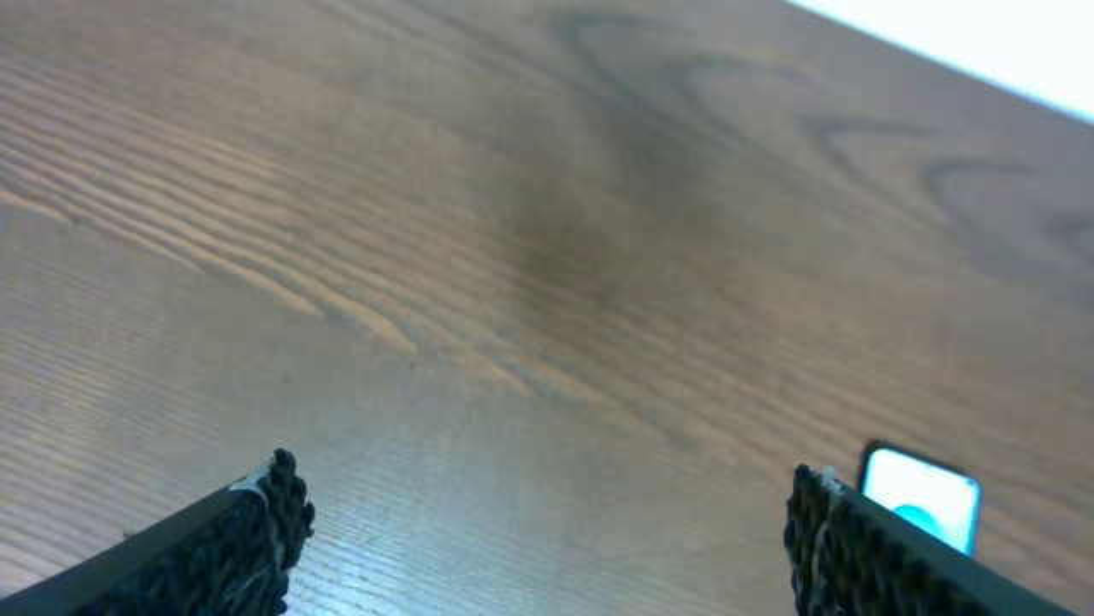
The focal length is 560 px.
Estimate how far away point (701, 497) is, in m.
0.334
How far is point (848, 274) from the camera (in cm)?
38.0
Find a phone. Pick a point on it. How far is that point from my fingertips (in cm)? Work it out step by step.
Where the fingertips would meet: pixel (546, 505), depth ≈ 9.5 cm
Phone: pixel (917, 486), depth ≈ 34.2 cm
Ahead = object depth - fingertip depth = 34.2 - 9.5 = 24.7 cm
Right of the fingertips ≈ 22.8 cm
Down from the fingertips ≈ 7.7 cm
Total distance = √(ahead² + right² + down²) = √(24.7² + 22.8² + 7.7²) = 34.5 cm
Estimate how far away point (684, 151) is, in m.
0.385
